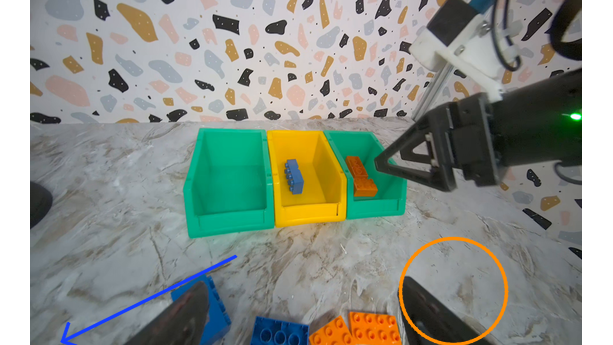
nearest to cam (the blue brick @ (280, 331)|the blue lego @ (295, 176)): the blue brick
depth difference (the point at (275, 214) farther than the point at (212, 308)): 80 millimetres
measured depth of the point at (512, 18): 525 millimetres
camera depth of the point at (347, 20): 484 millimetres
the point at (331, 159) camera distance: 360 millimetres
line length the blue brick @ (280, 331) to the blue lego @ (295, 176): 225 millimetres
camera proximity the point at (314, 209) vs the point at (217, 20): the point at (314, 209)
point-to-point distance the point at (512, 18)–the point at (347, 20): 460 millimetres
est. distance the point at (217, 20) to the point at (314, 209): 422 millimetres
